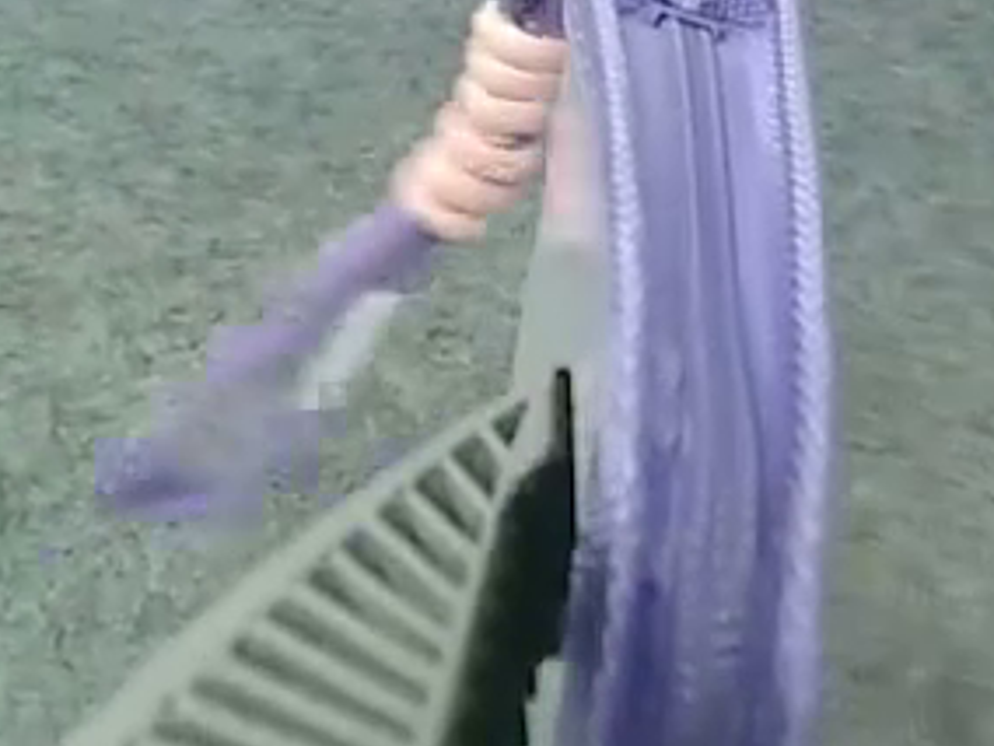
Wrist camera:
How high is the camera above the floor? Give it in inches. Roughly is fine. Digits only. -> 13
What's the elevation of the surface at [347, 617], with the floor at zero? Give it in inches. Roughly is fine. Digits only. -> 9
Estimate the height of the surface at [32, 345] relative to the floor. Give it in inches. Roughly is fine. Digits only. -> 0
